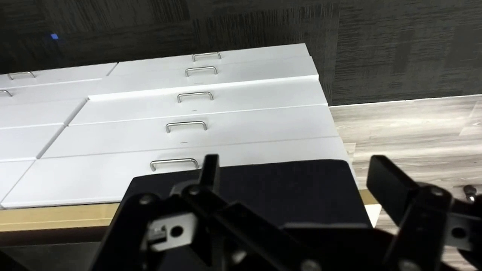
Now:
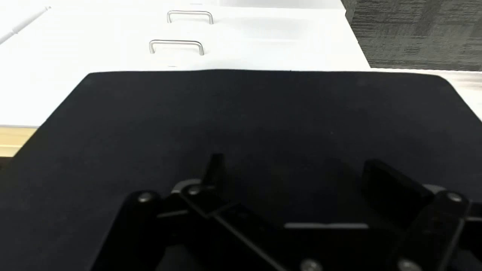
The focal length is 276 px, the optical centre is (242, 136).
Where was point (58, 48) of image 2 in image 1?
[98, 135]
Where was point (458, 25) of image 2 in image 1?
[430, 60]
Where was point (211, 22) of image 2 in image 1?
[211, 98]
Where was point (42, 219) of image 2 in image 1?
out of view
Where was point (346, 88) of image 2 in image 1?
[285, 176]
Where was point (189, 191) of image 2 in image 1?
on the gripper
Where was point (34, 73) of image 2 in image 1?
[85, 159]
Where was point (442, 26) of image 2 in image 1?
[417, 63]
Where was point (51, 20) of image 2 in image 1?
[90, 110]
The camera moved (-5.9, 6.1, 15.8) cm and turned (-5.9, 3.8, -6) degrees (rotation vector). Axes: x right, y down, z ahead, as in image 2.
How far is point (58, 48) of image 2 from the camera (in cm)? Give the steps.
Same point in image 1: (98, 135)
Lens distortion: small
With the camera's turn undone = (98, 135) rotated by (5.9, -3.8, 6) degrees = (75, 89)
Parallax in y = 89 - 48 = 41 px
Pixels from centre = 89 - 136 = -47 px
Depth = (focal length * move down - pixels from centre * move ahead) / parallax = (276 * 6.1 - (-47) * 15.8) / 41 = (1683.6 - (-742.6)) / 41 = 2426.2 / 41 = 59.2 cm
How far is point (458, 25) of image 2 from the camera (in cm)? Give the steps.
Same point in image 1: (430, 60)
Lens distortion: small
With the camera's turn undone = (430, 60) rotated by (5.9, -3.8, 6) degrees = (418, 52)
Parallax in x = 418 - 458 = -40 px
Pixels from centre = 418 - 242 = 176 px
Depth = (focal length * move right - pixels from centre * move ahead) / parallax = (276 * (-5.9) - 176 * 15.8) / (-40) = (-1628.4 - 2780.8) / (-40) = -4409.2 / (-40) = 110.2 cm
